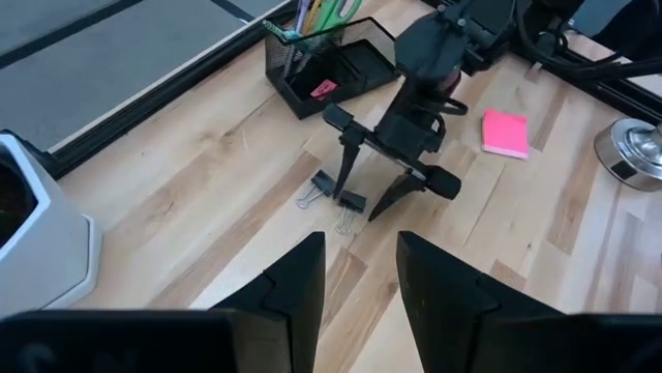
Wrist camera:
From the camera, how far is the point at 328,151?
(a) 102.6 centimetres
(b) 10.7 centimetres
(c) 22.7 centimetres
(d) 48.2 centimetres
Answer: (d)
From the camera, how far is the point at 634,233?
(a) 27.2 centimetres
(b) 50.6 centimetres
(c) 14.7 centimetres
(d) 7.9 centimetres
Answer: (b)
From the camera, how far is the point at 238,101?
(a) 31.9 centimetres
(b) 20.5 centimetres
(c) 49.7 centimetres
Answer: (c)
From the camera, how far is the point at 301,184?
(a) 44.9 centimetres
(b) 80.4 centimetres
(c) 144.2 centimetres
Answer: (a)
